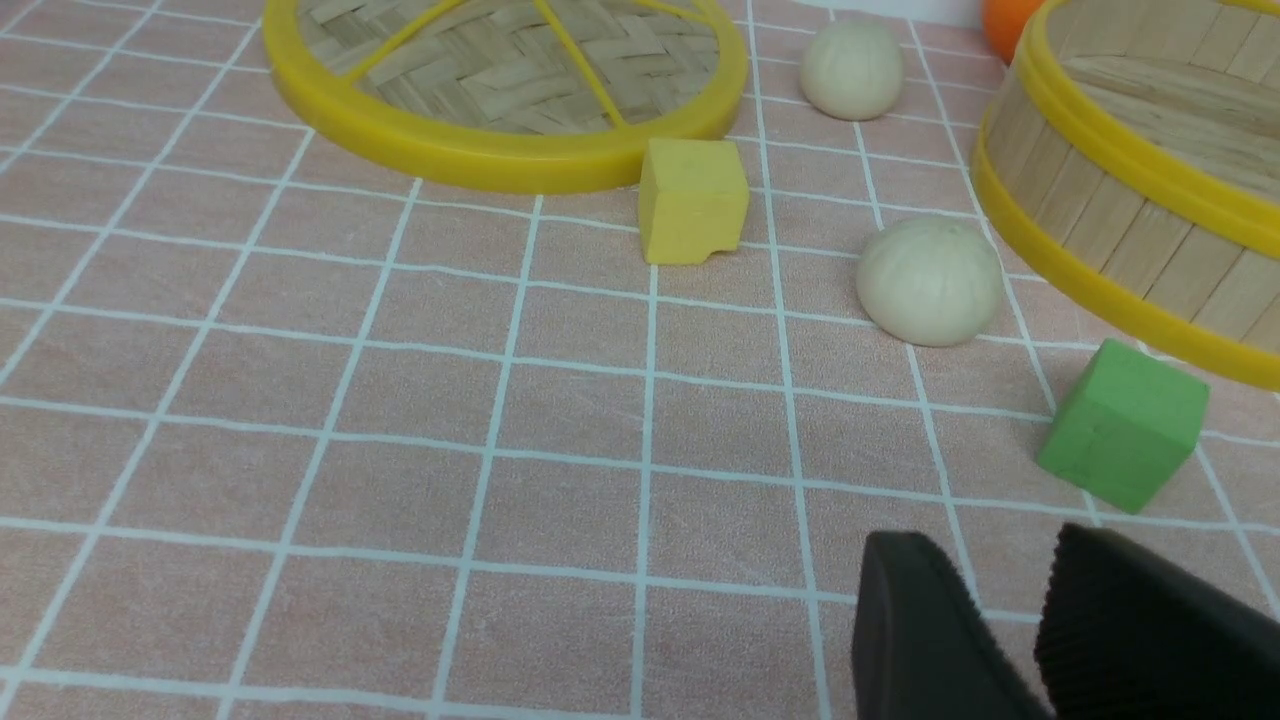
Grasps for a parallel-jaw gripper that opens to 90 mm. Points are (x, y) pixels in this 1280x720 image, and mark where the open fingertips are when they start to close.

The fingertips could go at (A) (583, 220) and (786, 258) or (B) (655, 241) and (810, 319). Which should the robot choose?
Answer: A

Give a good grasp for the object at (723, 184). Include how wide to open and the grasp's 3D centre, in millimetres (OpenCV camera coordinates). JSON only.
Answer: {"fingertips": [[612, 219], [755, 223]], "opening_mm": 58, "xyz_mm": [16, -60, 359]}

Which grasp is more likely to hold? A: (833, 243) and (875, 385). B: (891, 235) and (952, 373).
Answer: B

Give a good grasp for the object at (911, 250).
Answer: [[828, 260], [1017, 339]]

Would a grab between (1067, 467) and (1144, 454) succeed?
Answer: No

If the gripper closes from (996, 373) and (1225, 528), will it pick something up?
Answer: Yes

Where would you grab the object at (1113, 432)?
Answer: [[1017, 407], [1188, 491]]

